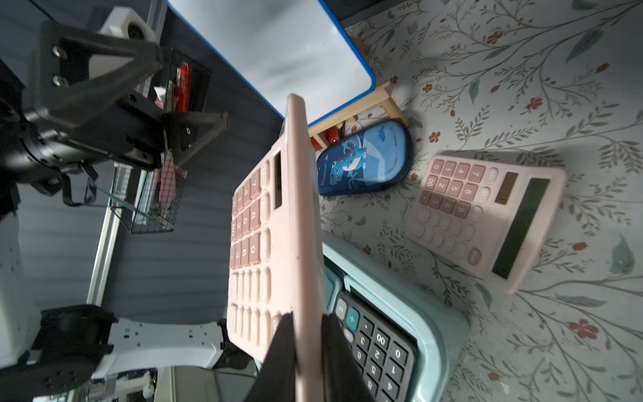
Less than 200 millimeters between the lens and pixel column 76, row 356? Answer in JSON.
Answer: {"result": false}
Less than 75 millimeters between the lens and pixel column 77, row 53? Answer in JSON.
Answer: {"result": false}
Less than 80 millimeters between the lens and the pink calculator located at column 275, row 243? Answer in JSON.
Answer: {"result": false}
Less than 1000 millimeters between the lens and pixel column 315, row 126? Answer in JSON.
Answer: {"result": true}
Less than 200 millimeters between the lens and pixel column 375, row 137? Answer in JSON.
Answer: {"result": false}
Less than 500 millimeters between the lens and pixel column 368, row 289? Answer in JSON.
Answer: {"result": true}
